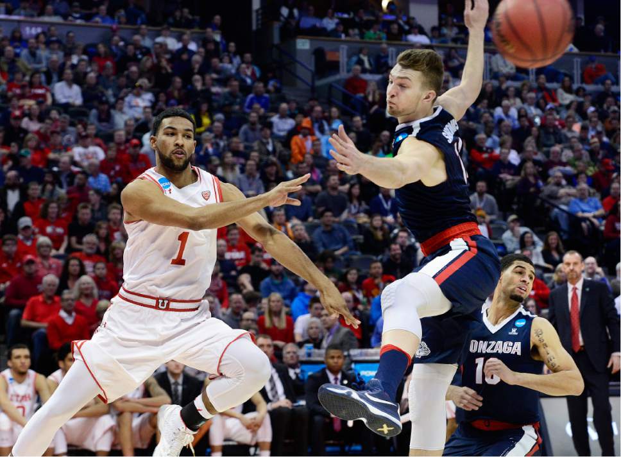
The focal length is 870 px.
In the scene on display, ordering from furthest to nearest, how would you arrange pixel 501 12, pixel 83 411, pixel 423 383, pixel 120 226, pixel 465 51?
pixel 465 51, pixel 120 226, pixel 83 411, pixel 501 12, pixel 423 383

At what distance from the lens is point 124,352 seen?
4.96m

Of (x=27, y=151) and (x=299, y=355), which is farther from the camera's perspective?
(x=27, y=151)

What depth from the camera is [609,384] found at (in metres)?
9.77

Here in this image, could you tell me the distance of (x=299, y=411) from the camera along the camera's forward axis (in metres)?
9.46

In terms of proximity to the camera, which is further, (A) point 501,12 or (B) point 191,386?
(B) point 191,386

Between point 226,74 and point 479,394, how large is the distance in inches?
519

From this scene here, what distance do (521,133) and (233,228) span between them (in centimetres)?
825

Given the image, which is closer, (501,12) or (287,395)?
(501,12)

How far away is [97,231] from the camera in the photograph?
37.3 ft

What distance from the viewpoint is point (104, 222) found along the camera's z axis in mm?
11383

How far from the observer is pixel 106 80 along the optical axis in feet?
52.7

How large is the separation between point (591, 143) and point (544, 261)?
522 cm

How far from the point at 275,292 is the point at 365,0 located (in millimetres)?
13750

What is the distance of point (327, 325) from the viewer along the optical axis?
10.7 m

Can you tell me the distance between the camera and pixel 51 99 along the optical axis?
15.0m

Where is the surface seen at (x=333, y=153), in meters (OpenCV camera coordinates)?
(0.10, -0.33, 3.85)

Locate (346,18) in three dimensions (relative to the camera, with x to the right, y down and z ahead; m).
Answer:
(0.94, -5.43, 22.39)

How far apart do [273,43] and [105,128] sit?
7310 millimetres

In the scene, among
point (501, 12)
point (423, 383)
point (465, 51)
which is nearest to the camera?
point (423, 383)

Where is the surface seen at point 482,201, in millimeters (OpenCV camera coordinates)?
(2971, -470, 14945)

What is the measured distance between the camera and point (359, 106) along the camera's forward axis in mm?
18922

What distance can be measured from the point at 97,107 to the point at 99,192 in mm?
3196
